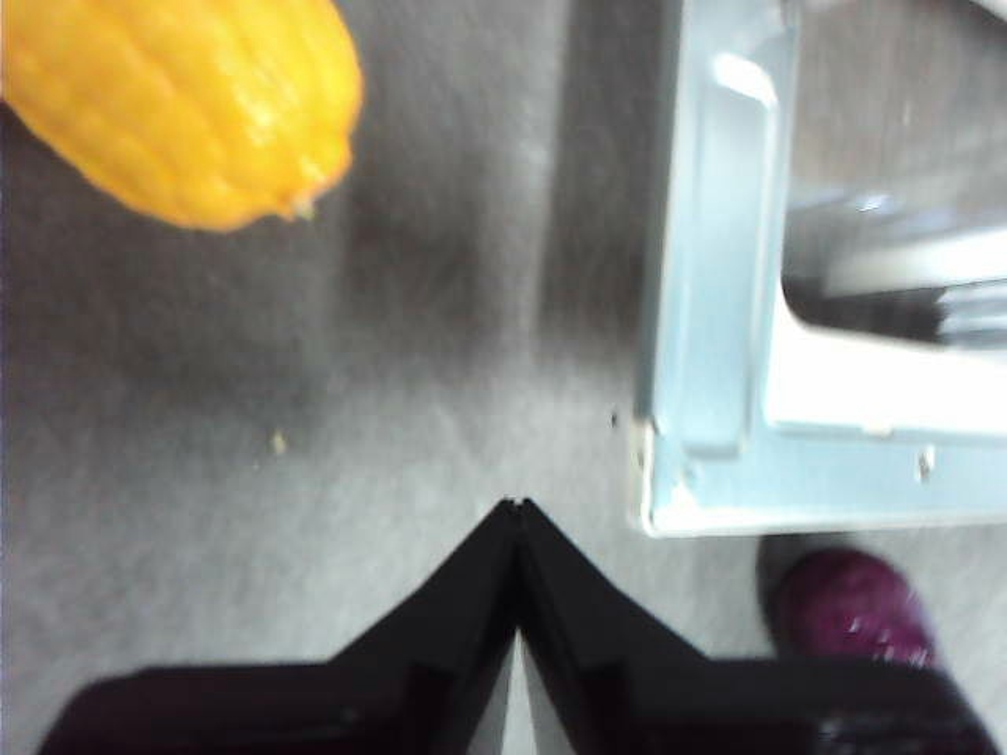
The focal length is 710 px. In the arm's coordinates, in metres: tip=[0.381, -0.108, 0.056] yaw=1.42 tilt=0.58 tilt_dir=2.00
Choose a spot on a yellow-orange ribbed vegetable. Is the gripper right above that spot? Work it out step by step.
Yellow-orange ribbed vegetable: pixel (189, 104)
Spot straight below the gripper: (417, 496)
Offset right in the image: about -0.049 m
Offset up in the image: about 0.070 m
Image right, in the arm's axes = (cos(yaw), sin(yaw)) = (cos(1.42), sin(1.42)) = (0.150, 0.989)
Image up, in the arm's axes = (-sin(yaw), cos(yaw)) = (-0.989, 0.150)
Move = offset right * image right + offset up * image up = -0.049 * (0.150, 0.989) + 0.070 * (-0.989, 0.150) = (-0.077, -0.038) m
New position = tip + move = (0.381, -0.108) + (-0.077, -0.038) = (0.304, -0.146) m
Distance to move = sqrt((-0.077)^2 + (-0.038)^2) = 0.086 m
Lined up (within 0.02 m)? 0.086 >= 0.02, so no
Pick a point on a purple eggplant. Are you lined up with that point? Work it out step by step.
Purple eggplant: pixel (858, 606)
Spot straight below the gripper: (417, 496)
Offset right in the image: about 0.115 m
Offset up in the image: about -0.035 m
Image right, in the arm's axes = (cos(yaw), sin(yaw)) = (cos(1.42), sin(1.42)) = (0.150, 0.989)
Image up, in the arm's axes = (-sin(yaw), cos(yaw)) = (-0.989, 0.150)
Move = offset right * image right + offset up * image up = 0.115 * (0.150, 0.989) + (-0.035) * (-0.989, 0.150) = (0.052, 0.108) m
New position = tip + move = (0.381, -0.108) + (0.052, 0.108) = (0.433, 0.000) m
Distance to move = sqrt(0.052^2 + 0.108^2) = 0.120 m
Lined up (within 0.02 m)? 0.120 >= 0.02, so no
